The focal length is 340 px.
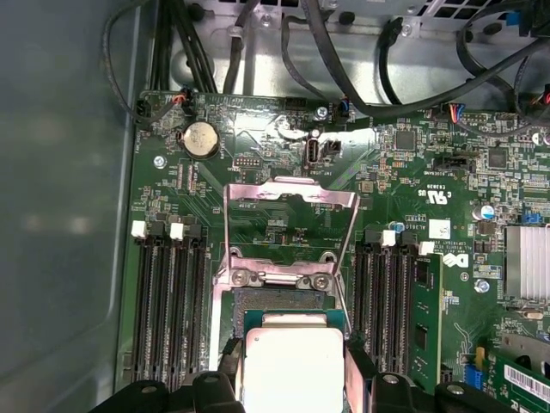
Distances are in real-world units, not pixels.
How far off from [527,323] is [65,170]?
26.3cm

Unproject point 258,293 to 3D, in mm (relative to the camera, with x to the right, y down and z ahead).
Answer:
(-9, 47, 194)

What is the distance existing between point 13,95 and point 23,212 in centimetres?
4.0

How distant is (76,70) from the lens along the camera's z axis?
0.14m

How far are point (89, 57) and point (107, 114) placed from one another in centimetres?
2.9

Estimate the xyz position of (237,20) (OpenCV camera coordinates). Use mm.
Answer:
(-24, -125, 222)

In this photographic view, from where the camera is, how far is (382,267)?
0.652ft

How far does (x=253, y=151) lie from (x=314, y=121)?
0.137ft

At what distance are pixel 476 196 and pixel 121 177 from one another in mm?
213

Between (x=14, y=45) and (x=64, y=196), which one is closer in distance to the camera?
(x=14, y=45)

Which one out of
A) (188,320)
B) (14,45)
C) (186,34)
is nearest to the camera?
(14,45)

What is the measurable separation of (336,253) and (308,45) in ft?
0.45

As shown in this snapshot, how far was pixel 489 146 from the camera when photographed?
21.0cm

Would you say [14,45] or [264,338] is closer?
[14,45]

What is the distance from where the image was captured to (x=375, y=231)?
0.622 ft

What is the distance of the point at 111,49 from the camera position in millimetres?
174

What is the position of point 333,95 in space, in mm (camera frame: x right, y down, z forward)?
(39, -75, 223)

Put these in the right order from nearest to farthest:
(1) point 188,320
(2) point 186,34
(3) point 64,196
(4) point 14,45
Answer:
1. (4) point 14,45
2. (3) point 64,196
3. (1) point 188,320
4. (2) point 186,34

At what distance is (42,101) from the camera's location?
0.12 metres

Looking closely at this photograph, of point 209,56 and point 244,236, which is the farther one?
point 209,56

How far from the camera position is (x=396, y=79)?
22.5 cm

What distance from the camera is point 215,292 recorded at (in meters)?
0.20

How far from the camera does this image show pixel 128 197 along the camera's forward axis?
20.1 cm
